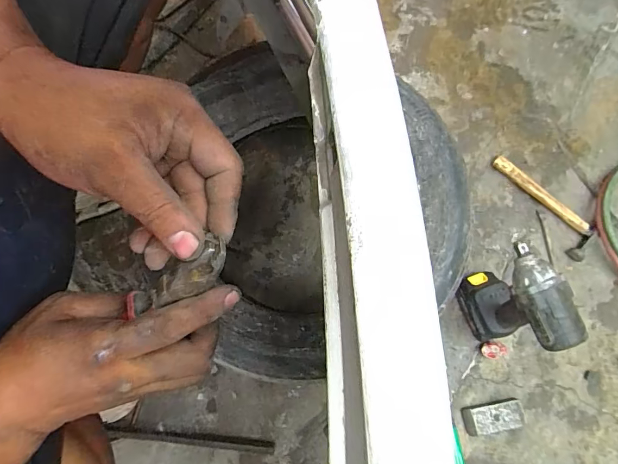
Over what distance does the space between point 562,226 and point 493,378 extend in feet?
1.045

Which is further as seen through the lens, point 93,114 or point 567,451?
point 567,451

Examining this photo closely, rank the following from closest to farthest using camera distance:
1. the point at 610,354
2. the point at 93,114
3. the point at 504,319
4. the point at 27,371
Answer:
the point at 93,114
the point at 27,371
the point at 504,319
the point at 610,354

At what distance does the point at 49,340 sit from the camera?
0.255 m

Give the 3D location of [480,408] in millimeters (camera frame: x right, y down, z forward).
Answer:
(297, 305, 687)

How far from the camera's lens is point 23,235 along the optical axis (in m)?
0.316

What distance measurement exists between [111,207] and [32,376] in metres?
0.560

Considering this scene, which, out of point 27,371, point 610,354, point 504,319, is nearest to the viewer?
point 27,371

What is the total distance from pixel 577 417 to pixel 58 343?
2.630ft

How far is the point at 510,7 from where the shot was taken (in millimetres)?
888

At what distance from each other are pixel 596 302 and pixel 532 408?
9.17 inches

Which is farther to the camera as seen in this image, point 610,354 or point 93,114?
point 610,354

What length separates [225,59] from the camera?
2.328 feet

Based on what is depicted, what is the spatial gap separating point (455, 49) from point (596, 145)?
353 mm

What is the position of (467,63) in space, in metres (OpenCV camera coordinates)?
(0.343, -0.363, 0.858)

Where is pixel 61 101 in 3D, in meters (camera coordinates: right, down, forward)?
(-0.125, -0.065, 0.199)

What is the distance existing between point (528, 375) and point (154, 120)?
0.754 m

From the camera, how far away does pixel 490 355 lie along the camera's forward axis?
27.73 inches

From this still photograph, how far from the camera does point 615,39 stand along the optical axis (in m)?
0.872

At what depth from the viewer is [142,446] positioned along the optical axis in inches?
26.21

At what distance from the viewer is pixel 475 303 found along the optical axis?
0.686 m

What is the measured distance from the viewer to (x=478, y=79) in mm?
848

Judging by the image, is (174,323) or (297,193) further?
(297,193)
